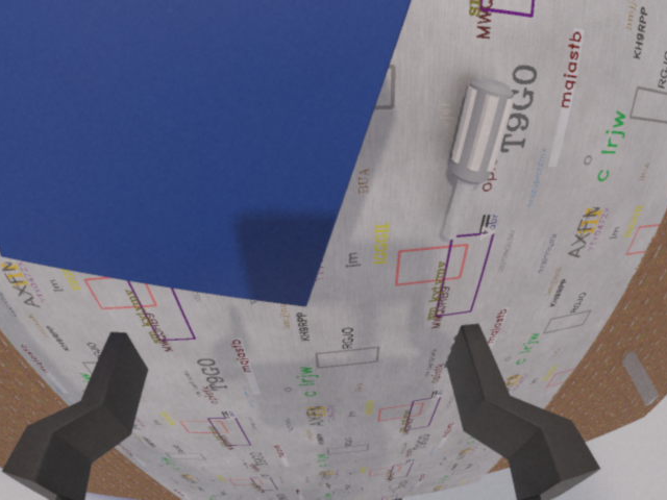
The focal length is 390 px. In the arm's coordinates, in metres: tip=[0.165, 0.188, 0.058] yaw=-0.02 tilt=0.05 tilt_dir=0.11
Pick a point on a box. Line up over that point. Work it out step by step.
Box: at (174, 133)
Spot straight below the gripper: (287, 179)
Offset right in the picture ≈ -0.026 m
Offset up in the picture ≈ 0.069 m
Picture right, in the arm's axes = (cos(yaw), sin(yaw)) = (cos(-0.02), sin(-0.02)) = (1.000, -0.020)
Picture up, in the arm's axes = (-sin(yaw), cos(yaw)) = (0.020, 1.000)
Move = offset right · picture right + offset up · picture up = -0.026 · (1.000, -0.020) + 0.069 · (0.020, 1.000) = (-0.025, 0.070) m
New position = tip + move = (0.165, 0.188) + (-0.025, 0.070) = (0.140, 0.258) m
Length of the move = √((-0.025)² + 0.070²) = 0.074 m
Lined up already (within 0.02 m)? 0.074 ≥ 0.02, so no
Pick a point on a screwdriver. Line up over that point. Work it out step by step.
Screwdriver: at (476, 143)
Spot straight below the gripper: (287, 179)
Offset right in the picture ≈ 0.096 m
Offset up in the picture ≈ 0.030 m
Picture right, in the arm's axes = (cos(yaw), sin(yaw)) = (cos(-0.02), sin(-0.02)) = (1.000, -0.020)
Picture up, in the arm's axes = (-sin(yaw), cos(yaw)) = (0.020, 1.000)
Move = offset right · picture right + offset up · picture up = 0.096 · (1.000, -0.020) + 0.030 · (0.020, 1.000) = (0.097, 0.028) m
New position = tip + move = (0.165, 0.188) + (0.097, 0.028) = (0.262, 0.216) m
Length of the move = √(0.097² + 0.028²) = 0.101 m
Lined up already (within 0.02 m)? 0.101 ≥ 0.02, so no
